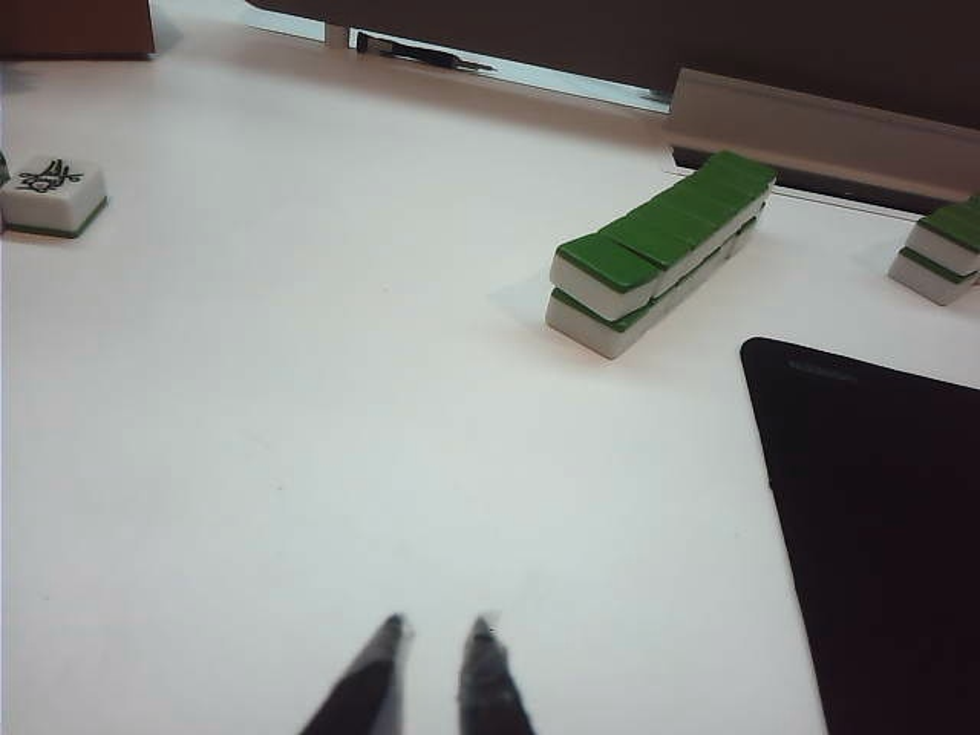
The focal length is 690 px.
Question: How far should the end effector advance along its axis to be level with the face-up mahjong tile seen at (55, 195)? Tell me briefly.
Answer: Approximately 10.7 inches.

Question: Sideways, where's the face-up mahjong tile seen at (55, 195) compared to the fingertips? Answer in a sentence.
Answer: I'd say 8.3 inches left.

